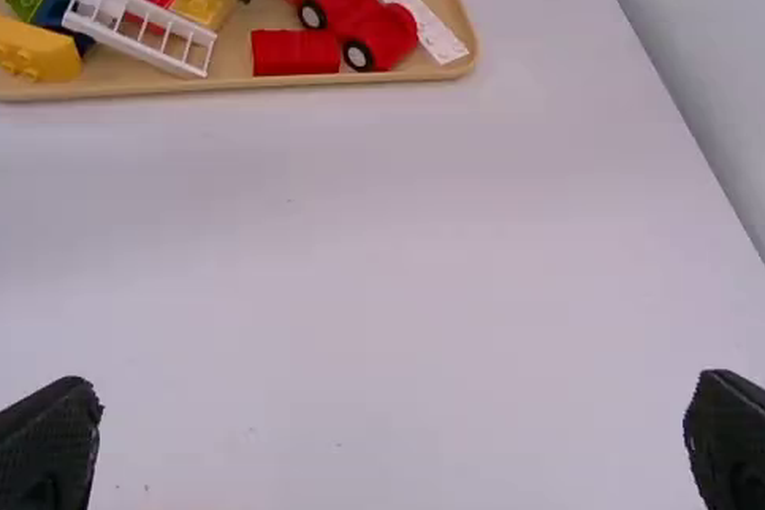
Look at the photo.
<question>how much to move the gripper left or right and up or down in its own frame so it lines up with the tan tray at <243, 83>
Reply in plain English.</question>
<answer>The sideways and vertical offset from the gripper's axis to the tan tray at <243, 83> is 11.1 centimetres to the left and 5.9 centimetres down.</answer>
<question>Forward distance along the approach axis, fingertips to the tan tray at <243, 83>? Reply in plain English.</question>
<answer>Ignoring sideways offset, the tan tray at <243, 83> is ahead of the fingertips along the tool axis by 36.4 centimetres.</answer>
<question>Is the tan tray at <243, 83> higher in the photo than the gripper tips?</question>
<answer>Yes.</answer>
